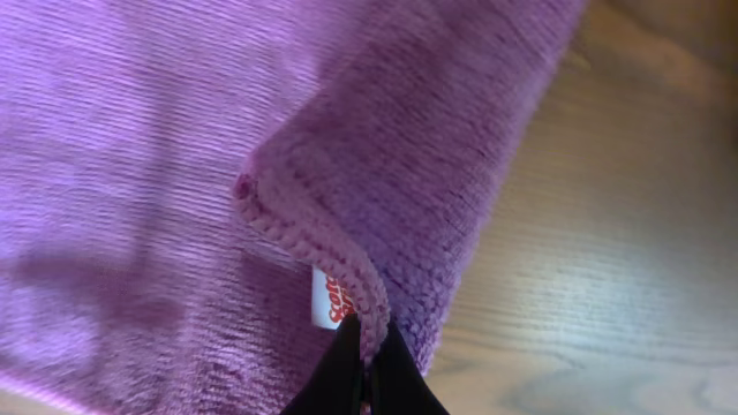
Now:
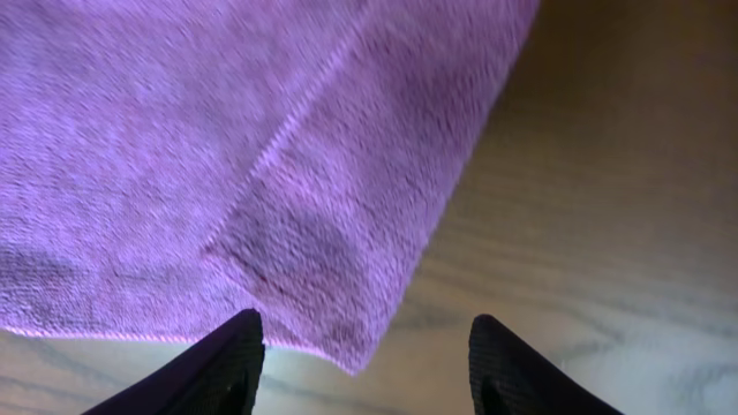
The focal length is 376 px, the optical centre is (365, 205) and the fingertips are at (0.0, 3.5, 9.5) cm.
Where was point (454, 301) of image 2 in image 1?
[469, 353]
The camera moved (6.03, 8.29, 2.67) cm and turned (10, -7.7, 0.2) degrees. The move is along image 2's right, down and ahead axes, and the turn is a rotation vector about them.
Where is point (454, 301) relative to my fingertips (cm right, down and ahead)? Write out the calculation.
Same point in image 1: (469, 353)
Lens distortion: small
With the camera's turn undone = (469, 353) rotated by (-10, 7.7, -0.2) degrees = (540, 445)
Shift in y = 445 − 301 = 144 px
Pixels from centre = 445 − 205 = 240 px
Depth = (focal length × move down − pixels from centre × move ahead) / shift = (376 × 8.29 − 240 × 2.67) / 144 = (3117.04 − 640.8) / 144 = 2476.24 / 144 = 17.2 cm
Right of the camera = (x − centre x) × depth / focal length = (454 − 365) × 17.2 / 376 = 4.1 cm
Down from the camera = (y − centre y) × depth / focal length = (301 − 205) × 17.2 / 376 = 4.4 cm
From the fingertips = (right, down, depth) − fingertips = (4.1, 4.4, 17.2) − (0.0, 3.5, 9.5) = (4.1, 0.9, 7.7) cm
Is that point where the fingertips would close? no
